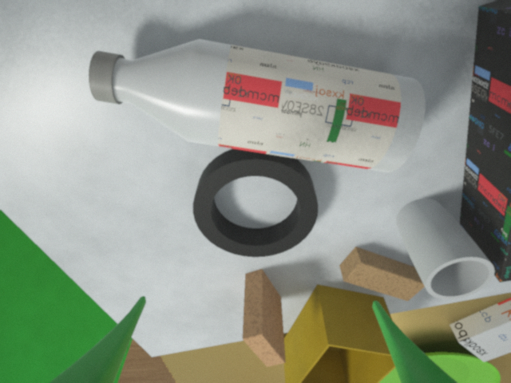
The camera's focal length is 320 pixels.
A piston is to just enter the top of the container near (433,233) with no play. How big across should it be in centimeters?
4.1
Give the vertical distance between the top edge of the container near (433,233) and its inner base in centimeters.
7.1
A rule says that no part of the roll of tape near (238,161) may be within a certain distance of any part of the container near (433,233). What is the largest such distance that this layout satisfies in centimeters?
8.0
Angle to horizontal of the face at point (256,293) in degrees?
90
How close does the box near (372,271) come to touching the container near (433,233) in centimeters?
3.4
